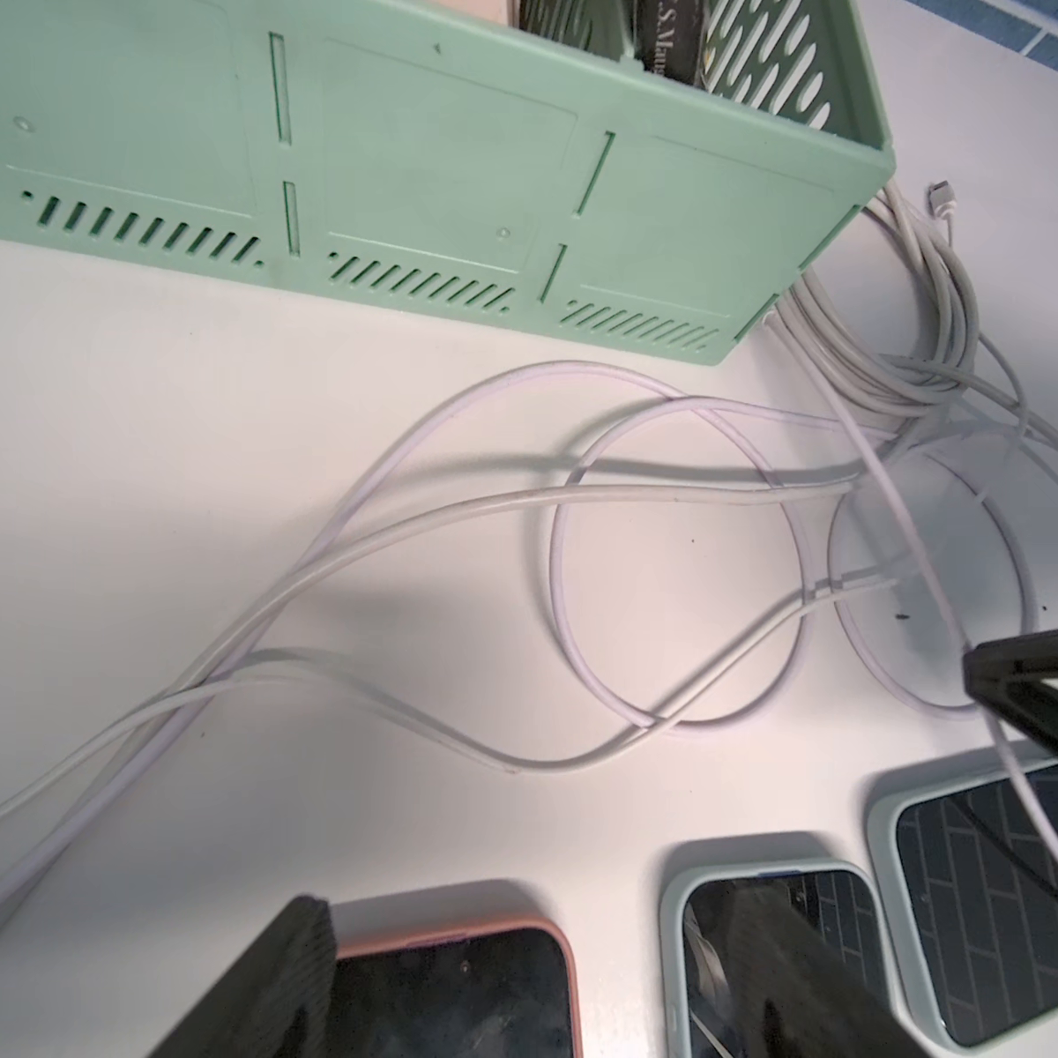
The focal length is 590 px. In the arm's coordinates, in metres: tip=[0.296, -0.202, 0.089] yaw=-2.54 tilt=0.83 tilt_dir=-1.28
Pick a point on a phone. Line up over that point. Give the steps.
Phone: at (466, 989)
Where the gripper would land: (445, 844)
Offset right in the image ≈ 0.006 m
Offset up in the image ≈ -0.031 m
Image right, in the arm's axes = (cos(yaw), sin(yaw)) = (cos(-2.54), sin(-2.54)) = (-0.824, -0.566)
Image up, in the arm's axes = (-sin(yaw), cos(yaw)) = (0.566, -0.824)
Move = offset right * image right + offset up * image up = 0.006 * (-0.824, -0.566) + (-0.031) * (0.566, -0.824) = (-0.022, 0.022) m
Goal = tip + move = (0.296, -0.202) + (-0.022, 0.022) = (0.274, -0.180) m
Distance to move = sqrt((-0.022)^2 + 0.022^2) = 0.031 m
Lined up already (within 0.02 m)? 0.031 >= 0.02, so no
